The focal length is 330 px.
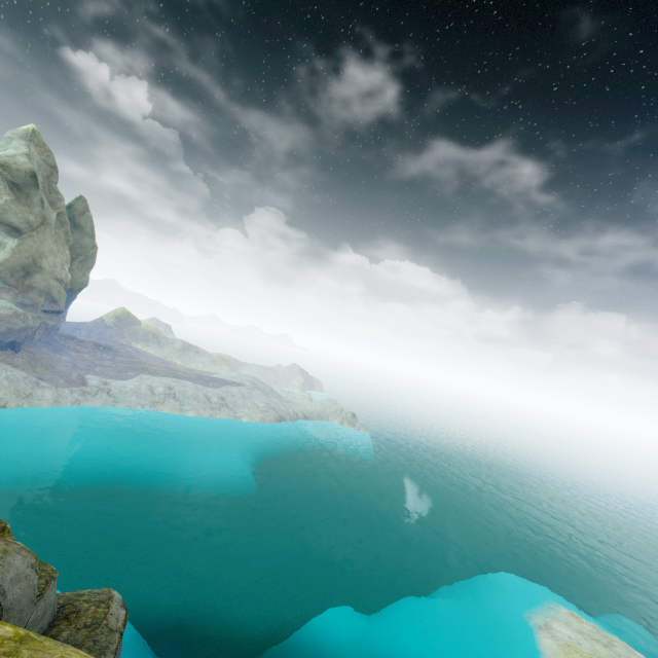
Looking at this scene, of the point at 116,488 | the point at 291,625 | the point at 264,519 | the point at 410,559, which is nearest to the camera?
the point at 291,625

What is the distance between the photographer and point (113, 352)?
54.0 meters

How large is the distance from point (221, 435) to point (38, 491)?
18525mm

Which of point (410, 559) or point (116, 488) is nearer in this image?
point (116, 488)

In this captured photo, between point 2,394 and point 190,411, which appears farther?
point 190,411

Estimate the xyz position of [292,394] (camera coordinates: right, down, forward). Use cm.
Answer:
(-843, 1508, 7600)

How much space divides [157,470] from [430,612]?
2709 cm

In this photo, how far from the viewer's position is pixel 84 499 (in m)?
29.5

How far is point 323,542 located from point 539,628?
82.6 ft

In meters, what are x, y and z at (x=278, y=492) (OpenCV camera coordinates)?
(-7.27, 23.43, 47.00)

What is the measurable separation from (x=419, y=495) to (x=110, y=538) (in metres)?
52.7

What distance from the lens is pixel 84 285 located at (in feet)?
196

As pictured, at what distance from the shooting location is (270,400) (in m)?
57.4

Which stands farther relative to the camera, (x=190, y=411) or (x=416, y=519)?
(x=416, y=519)

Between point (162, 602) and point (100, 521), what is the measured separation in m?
8.99

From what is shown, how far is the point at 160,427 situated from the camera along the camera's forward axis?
40.6 meters

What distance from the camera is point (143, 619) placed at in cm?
2534

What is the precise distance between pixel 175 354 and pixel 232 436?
35506 mm

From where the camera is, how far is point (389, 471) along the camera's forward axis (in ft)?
248

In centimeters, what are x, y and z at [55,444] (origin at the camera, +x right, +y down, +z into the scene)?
(-2530, 1068, 3038)

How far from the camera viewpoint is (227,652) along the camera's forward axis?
24406 mm

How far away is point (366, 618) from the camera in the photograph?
20062 millimetres

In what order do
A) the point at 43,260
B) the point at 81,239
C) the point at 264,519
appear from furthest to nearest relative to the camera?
the point at 81,239
the point at 43,260
the point at 264,519
